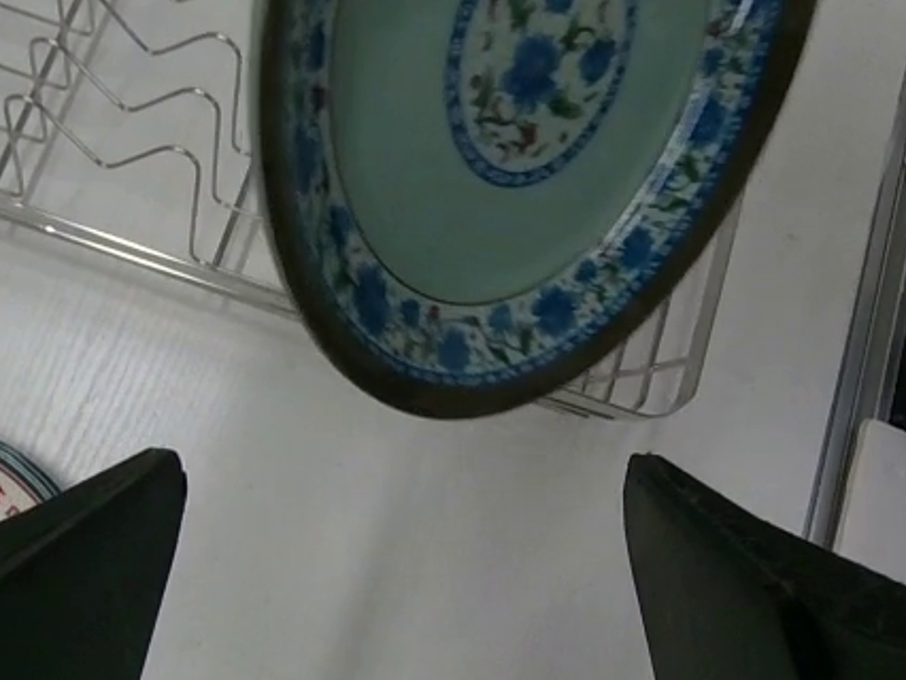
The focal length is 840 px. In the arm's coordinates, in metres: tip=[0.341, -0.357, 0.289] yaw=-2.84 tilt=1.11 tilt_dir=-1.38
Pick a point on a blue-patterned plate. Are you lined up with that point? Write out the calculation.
Blue-patterned plate: pixel (526, 62)
Going straight down, the gripper lands at: (302, 526)
Gap right in the image ≈ 0.024 m
Gap up in the image ≈ 0.081 m
Image right, in the arm's axes = (cos(yaw), sin(yaw)) = (cos(-2.84), sin(-2.84)) = (-0.955, -0.297)
Image up, in the arm's axes = (-sin(yaw), cos(yaw)) = (0.297, -0.955)
Move = gap right × image right + gap up × image up = 0.024 × (-0.955, -0.297) + 0.081 × (0.297, -0.955) = (0.001, -0.084) m
Target = tip + move = (0.341, -0.357) + (0.001, -0.084) = (0.342, -0.441) m
Distance to move = √(0.001² + (-0.084)²) = 0.084 m
Lined up (within 0.02 m)? 0.084 ≥ 0.02, so no
